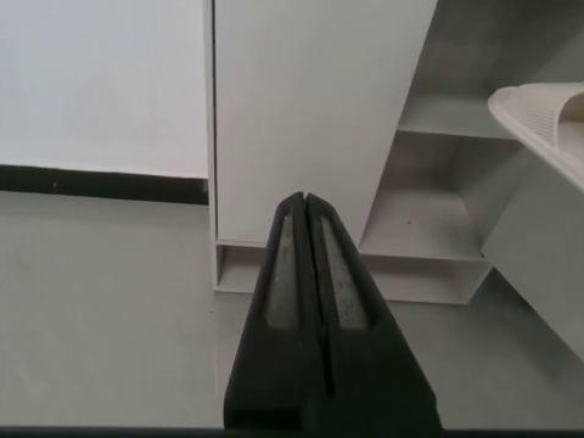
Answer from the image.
Which sits further from the lens, the point at (x=152, y=54) or the point at (x=197, y=248)?
Answer:
The point at (x=197, y=248).
How much deeper does the point at (x=133, y=211) sit in the image than the point at (x=194, y=49)?
Answer:
Around 0.173 meters, I think.
If I'm looking through this camera, how far away is the point at (x=184, y=195)?
Answer:
That's 0.992 meters.
For this image, determine the depth of the point at (x=552, y=67).
Answer:
About 0.659 meters.
Estimate depth: the point at (x=459, y=205).
Answer:
The point at (x=459, y=205) sits about 0.887 meters away.
Give an estimate of the distance between the point at (x=552, y=67) and the point at (x=197, y=248).
Answer:
0.759 meters
